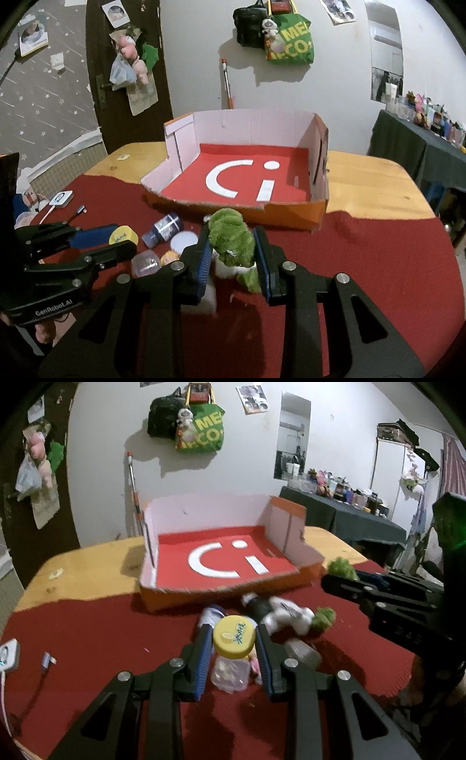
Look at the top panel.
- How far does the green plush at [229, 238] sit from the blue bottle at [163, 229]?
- about 147 mm
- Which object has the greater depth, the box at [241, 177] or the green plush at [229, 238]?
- the box
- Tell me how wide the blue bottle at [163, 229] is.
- about 29 mm
